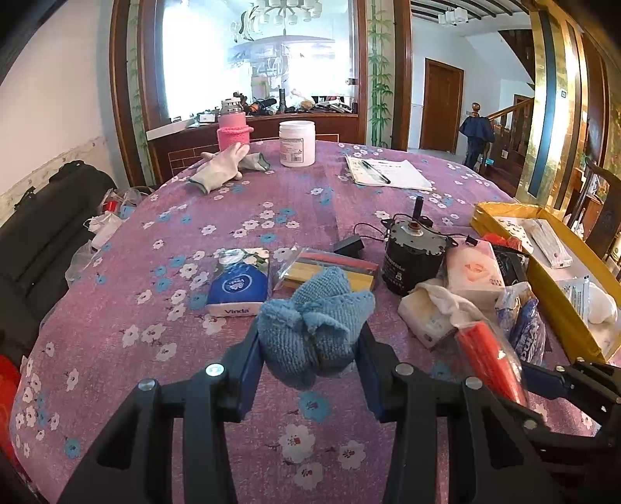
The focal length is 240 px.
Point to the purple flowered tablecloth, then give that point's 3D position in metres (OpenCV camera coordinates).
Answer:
[128,310], at (-0.195, 0.052, 0.199)

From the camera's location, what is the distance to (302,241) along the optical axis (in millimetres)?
292

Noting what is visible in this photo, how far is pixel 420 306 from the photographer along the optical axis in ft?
0.60

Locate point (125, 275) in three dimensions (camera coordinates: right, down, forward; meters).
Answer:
(-0.238, 0.018, 0.241)

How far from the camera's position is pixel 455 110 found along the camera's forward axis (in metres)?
3.51

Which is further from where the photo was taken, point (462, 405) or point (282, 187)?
point (282, 187)

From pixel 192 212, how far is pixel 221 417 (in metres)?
0.38

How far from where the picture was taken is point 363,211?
1.146 feet

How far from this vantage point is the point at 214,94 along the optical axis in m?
1.11

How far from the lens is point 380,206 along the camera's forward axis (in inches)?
14.33

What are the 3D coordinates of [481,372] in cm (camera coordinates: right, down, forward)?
(9.7, 6.3, 9.8)

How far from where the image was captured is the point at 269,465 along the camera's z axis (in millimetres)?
106

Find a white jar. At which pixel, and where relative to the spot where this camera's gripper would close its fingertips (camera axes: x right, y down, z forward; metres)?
(296, 143), offset (-0.029, -0.306, 0.367)

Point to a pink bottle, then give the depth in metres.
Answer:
(232,128), 0.478 metres

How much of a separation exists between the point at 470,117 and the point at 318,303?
11.378 feet

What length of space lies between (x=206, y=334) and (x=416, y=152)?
4760mm

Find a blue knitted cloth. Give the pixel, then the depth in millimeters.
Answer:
(314, 325), 92 millimeters

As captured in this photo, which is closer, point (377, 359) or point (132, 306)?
point (377, 359)

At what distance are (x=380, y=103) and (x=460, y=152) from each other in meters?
4.04

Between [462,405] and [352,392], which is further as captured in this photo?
[352,392]

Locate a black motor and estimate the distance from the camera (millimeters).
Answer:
[411,255], 192 millimeters

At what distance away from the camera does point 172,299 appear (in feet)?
0.71
